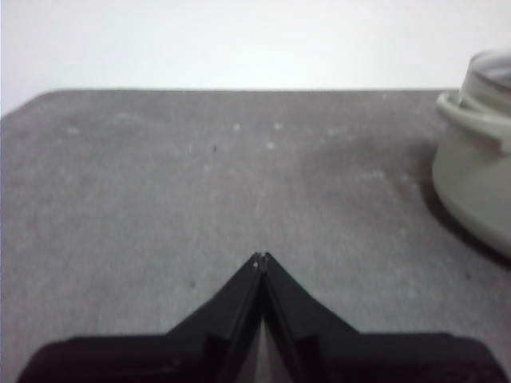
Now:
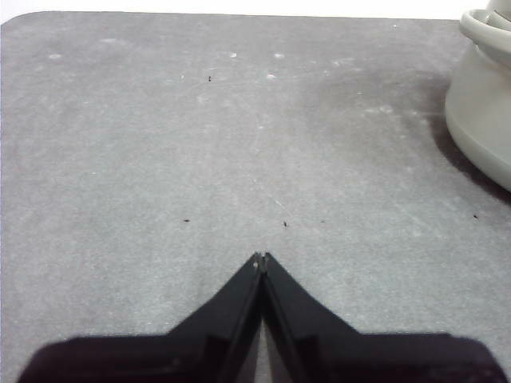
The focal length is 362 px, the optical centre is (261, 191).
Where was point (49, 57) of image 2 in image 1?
[68, 131]
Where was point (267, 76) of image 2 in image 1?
[268, 145]
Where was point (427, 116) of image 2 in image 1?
[417, 181]
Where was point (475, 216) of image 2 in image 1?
[467, 276]
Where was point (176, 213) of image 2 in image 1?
[183, 277]
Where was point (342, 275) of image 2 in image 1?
hidden
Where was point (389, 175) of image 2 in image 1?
[383, 237]
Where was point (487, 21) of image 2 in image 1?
[460, 104]
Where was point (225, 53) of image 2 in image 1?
[229, 125]
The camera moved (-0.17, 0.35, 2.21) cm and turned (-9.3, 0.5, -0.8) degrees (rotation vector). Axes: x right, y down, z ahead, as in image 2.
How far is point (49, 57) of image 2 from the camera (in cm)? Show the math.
Same point in image 1: (68, 131)
Lens distortion: small
Without the rotation = (68, 131) rotated by (9.3, -0.5, 0.8) degrees = (57, 65)
Disparity in x = 57 - 49 = 8 px, too small to triangulate
Depth ≈ 47.8 cm
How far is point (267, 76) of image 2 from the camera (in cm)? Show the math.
Same point in image 1: (268, 145)
Lens distortion: small
Without the rotation = (268, 145) rotated by (9.3, -0.5, 0.8) degrees = (266, 84)
Disparity in y = 84 - 76 = 8 px, too small to triangulate
Depth ≈ 46.1 cm
